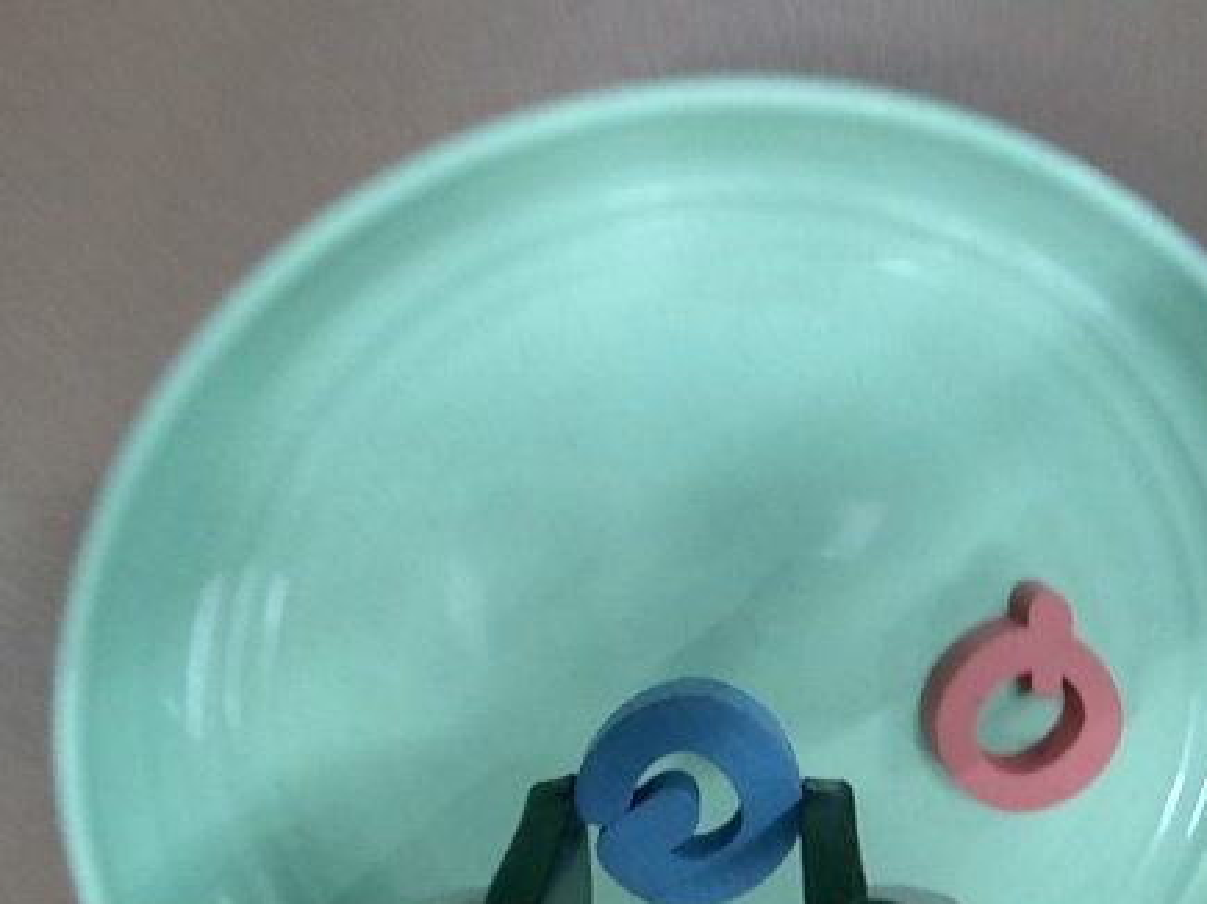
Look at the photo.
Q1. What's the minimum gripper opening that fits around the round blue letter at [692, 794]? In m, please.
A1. about 0.029 m

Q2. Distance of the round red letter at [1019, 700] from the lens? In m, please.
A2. about 0.181 m

